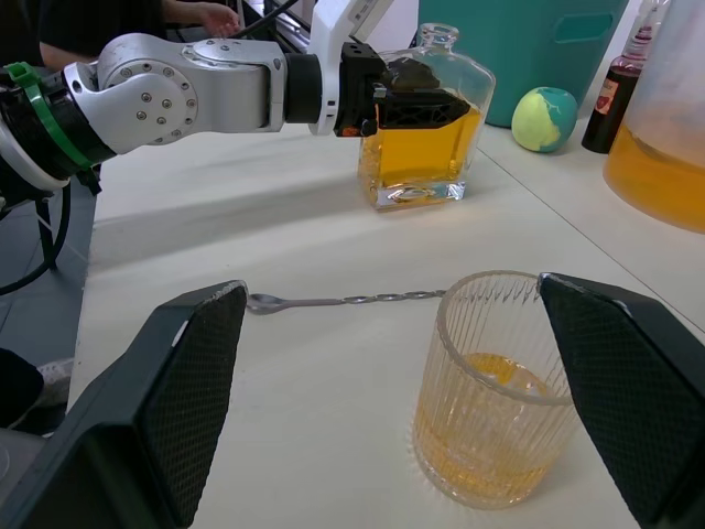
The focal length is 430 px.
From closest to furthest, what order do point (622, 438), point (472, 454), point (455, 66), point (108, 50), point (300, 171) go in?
point (622, 438), point (472, 454), point (108, 50), point (455, 66), point (300, 171)

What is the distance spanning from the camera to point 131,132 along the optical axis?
0.263 m

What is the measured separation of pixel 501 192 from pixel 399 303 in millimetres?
188

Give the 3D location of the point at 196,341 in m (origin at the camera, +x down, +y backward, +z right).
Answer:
(0.014, -0.072, -0.027)

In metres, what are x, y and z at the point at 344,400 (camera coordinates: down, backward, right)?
(0.080, -0.242, -0.005)

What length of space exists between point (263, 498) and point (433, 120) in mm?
272

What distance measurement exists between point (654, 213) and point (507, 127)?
0.193 metres

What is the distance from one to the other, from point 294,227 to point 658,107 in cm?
31.8

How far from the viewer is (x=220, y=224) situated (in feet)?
1.177

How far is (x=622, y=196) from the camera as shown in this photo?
0.407 metres

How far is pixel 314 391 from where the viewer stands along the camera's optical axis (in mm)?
246

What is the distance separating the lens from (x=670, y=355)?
0.063 m

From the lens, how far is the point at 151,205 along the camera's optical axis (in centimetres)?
37.4

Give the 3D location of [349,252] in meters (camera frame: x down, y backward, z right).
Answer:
(-0.005, -0.338, -0.003)

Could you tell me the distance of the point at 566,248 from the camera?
0.356 m

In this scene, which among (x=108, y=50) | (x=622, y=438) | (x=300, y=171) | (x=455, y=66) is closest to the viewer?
(x=622, y=438)

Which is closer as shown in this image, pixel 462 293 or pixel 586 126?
pixel 462 293

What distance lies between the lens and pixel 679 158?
351 millimetres

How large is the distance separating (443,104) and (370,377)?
0.670ft

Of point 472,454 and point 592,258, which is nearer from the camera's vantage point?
point 472,454

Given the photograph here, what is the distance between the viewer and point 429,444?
0.197 meters

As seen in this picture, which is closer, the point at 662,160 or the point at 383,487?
the point at 383,487

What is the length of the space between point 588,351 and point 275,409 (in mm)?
189
